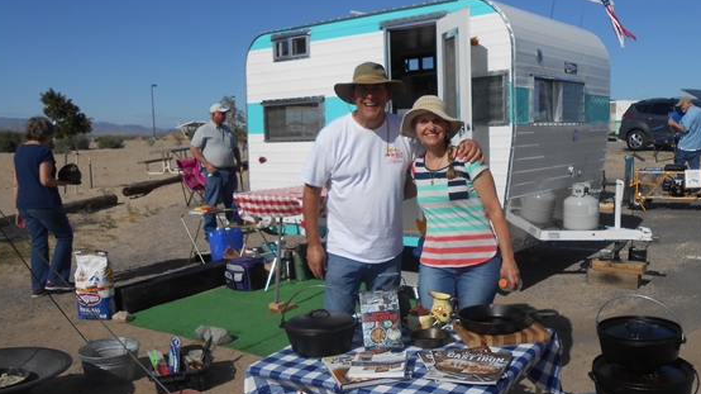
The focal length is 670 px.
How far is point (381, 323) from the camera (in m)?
2.574
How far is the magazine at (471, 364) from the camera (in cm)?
234.4
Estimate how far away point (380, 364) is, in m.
2.387
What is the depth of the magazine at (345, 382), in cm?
233.6
